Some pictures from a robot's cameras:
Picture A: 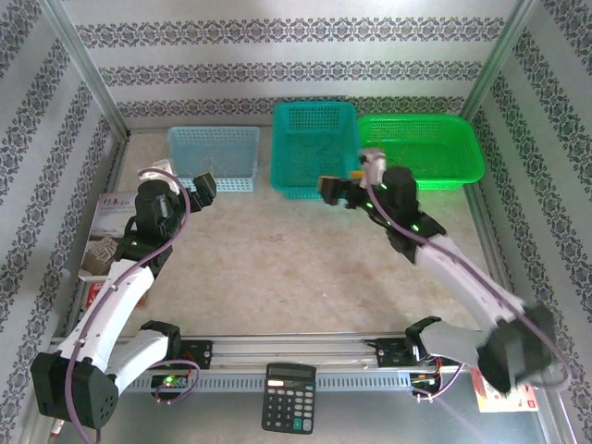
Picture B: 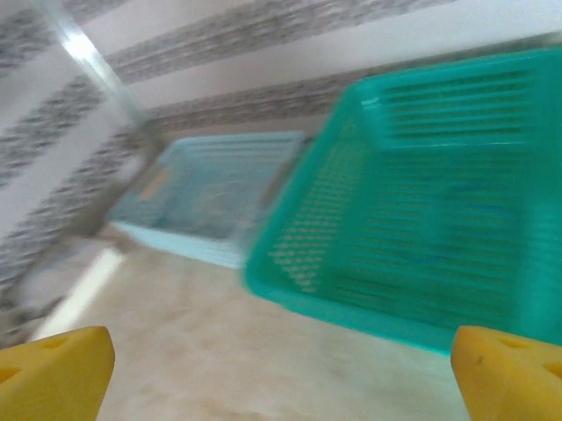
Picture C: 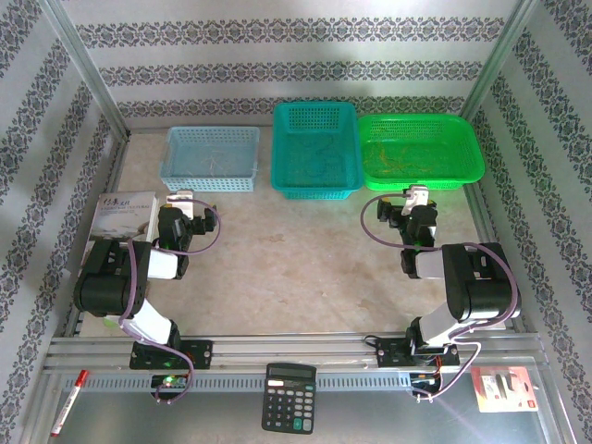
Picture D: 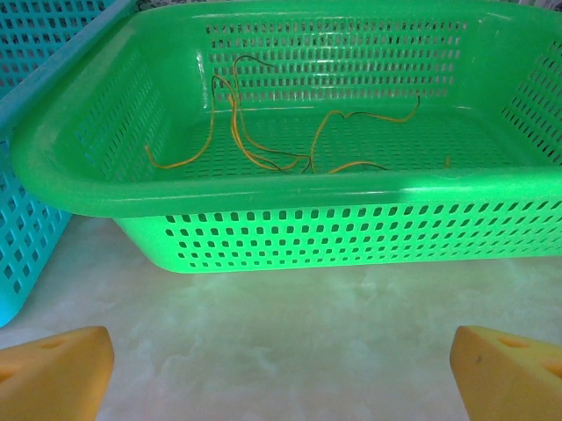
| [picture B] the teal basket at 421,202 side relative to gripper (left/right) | Right |
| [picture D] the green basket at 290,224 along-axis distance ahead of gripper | 74 mm |
